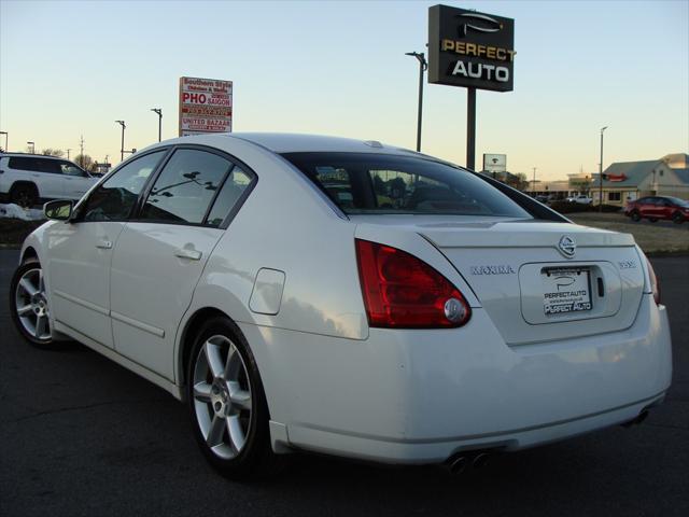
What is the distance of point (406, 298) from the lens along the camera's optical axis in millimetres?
2523

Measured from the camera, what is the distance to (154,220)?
384cm

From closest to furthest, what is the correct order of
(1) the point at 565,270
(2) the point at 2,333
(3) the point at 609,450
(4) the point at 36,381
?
(1) the point at 565,270, (3) the point at 609,450, (4) the point at 36,381, (2) the point at 2,333

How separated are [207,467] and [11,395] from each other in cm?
173

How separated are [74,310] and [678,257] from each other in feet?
52.3

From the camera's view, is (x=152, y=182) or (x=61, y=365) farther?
(x=61, y=365)

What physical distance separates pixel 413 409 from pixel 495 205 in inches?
59.7

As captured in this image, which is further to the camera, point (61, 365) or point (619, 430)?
point (61, 365)

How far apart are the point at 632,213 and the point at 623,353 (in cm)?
4180

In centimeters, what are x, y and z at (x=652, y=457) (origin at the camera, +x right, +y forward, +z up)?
(154, 358, -99)

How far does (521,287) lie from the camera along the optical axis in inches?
107

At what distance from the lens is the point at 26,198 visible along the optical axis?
2166 cm

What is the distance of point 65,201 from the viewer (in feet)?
16.5

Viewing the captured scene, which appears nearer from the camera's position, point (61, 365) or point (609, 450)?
point (609, 450)

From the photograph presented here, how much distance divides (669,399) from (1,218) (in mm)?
15800

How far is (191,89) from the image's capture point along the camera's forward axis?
17.6 metres

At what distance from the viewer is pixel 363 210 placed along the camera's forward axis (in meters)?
3.13

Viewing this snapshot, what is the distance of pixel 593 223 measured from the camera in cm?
3048

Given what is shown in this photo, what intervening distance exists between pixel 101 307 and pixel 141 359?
1.93ft

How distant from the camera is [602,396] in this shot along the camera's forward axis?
281 centimetres

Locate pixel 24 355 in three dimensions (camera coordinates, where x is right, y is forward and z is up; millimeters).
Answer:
(-2352, 5258, -715)

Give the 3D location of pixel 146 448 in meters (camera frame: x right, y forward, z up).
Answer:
(-0.97, 3.52, -0.94)

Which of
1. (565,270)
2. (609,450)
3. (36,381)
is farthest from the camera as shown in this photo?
(36,381)
